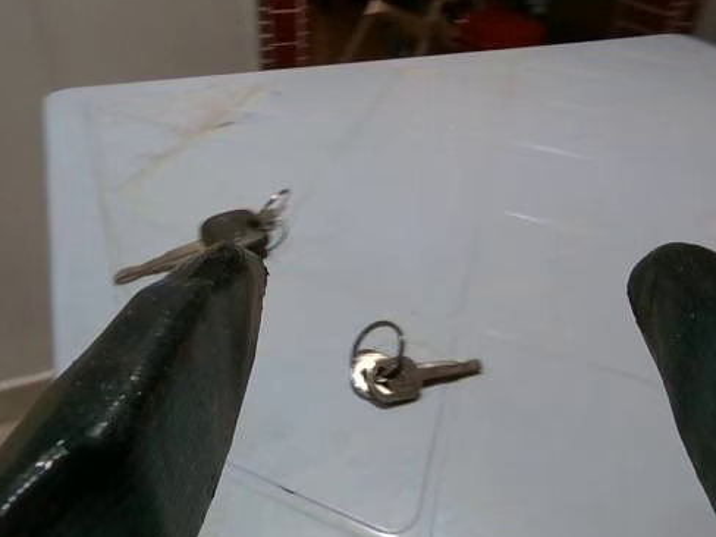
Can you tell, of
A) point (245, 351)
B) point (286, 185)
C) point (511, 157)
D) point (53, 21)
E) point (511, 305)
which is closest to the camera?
point (245, 351)

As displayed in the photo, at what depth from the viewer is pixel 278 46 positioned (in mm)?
881

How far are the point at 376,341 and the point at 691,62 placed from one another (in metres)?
0.744

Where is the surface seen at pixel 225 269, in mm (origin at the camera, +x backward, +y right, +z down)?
(-88, -19, 0)

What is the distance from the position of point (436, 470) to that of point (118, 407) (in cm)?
17.3

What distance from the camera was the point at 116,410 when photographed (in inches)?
2.40

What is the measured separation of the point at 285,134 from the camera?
43.5 centimetres

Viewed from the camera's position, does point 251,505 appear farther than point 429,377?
No

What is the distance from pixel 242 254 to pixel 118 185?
30.2 centimetres

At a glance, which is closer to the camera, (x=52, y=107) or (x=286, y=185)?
(x=286, y=185)

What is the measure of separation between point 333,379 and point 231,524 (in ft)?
0.227

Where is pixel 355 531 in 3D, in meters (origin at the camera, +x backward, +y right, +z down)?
(-0.197, 0.000, 0.085)

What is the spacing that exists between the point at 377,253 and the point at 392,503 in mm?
145

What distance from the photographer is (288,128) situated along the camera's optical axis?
1.461ft

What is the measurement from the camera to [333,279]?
0.301m

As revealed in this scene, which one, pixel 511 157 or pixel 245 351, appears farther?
pixel 511 157

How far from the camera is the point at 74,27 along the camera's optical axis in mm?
836

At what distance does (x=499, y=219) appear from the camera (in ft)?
1.163

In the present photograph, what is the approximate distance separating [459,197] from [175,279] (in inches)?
12.14

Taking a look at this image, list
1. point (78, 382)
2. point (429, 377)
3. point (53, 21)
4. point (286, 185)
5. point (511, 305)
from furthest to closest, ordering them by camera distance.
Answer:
point (53, 21)
point (286, 185)
point (511, 305)
point (429, 377)
point (78, 382)

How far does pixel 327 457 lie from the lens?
219 mm

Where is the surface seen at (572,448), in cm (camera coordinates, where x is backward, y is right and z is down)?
(-22.4, 8.2, 6.8)

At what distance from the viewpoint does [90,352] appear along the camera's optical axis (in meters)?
0.069
